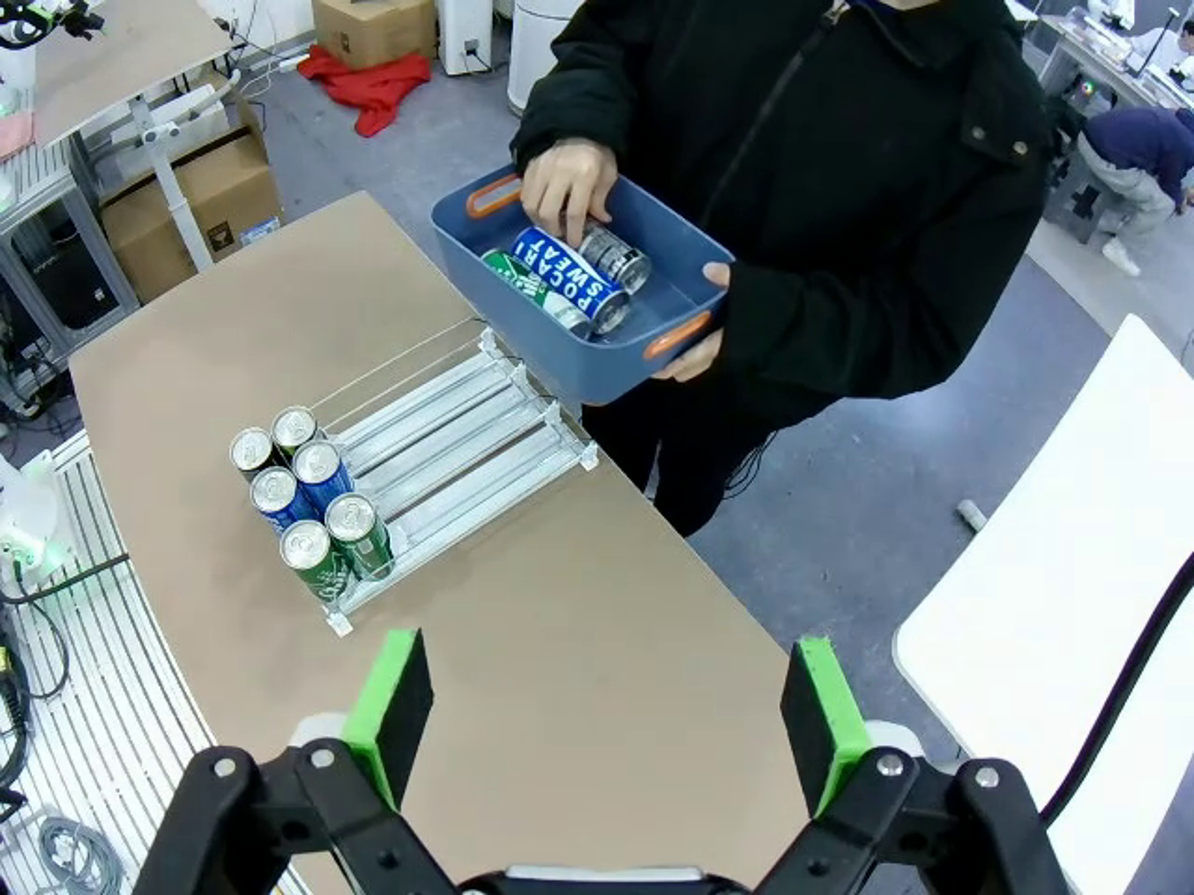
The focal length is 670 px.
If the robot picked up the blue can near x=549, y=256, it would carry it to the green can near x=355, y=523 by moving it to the left in the frame.
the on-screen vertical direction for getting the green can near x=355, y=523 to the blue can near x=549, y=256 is up
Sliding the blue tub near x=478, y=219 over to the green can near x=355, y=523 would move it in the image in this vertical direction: down.
